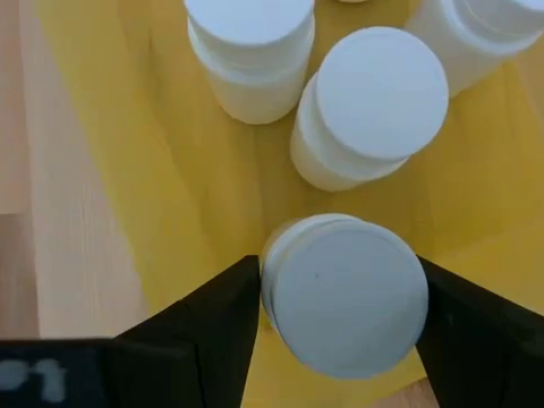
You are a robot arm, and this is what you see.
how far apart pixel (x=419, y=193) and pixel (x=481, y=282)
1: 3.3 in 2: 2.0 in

2

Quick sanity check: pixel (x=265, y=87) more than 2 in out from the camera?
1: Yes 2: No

1

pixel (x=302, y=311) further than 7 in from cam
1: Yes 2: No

2

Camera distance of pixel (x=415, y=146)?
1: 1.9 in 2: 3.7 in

2

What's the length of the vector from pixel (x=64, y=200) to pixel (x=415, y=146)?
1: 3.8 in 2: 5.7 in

2

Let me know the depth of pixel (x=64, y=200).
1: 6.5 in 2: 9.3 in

1

